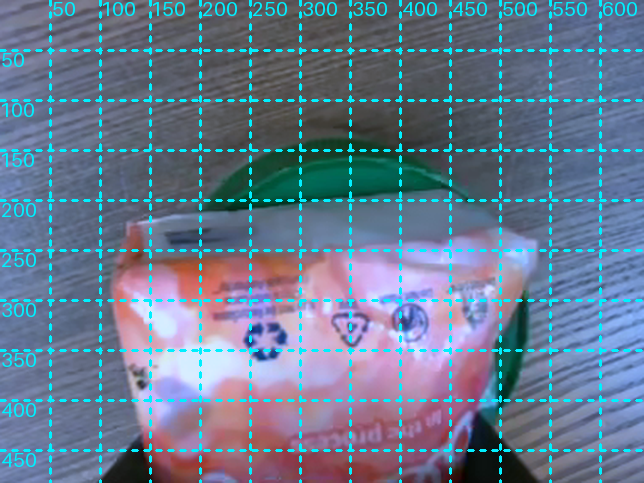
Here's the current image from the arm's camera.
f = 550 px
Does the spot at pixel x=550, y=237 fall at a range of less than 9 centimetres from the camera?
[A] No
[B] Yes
A
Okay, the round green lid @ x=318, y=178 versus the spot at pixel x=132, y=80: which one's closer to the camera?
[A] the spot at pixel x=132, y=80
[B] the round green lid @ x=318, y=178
B
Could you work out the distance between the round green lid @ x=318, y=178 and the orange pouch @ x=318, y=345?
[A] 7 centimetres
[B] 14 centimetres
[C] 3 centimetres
C
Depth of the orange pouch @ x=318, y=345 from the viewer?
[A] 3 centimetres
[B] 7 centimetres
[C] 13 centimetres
B
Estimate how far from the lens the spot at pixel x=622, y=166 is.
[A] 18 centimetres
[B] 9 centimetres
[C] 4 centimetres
A
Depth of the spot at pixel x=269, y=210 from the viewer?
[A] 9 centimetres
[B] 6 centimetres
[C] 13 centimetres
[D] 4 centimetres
A
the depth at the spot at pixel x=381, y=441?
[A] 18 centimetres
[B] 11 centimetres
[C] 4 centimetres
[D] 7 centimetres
D
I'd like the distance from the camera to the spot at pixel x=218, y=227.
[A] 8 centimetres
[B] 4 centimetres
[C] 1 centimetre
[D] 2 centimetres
A
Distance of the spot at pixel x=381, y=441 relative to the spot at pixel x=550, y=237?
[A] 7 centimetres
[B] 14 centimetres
B
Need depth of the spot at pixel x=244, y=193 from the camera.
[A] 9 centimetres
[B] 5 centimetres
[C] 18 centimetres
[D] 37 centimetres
A
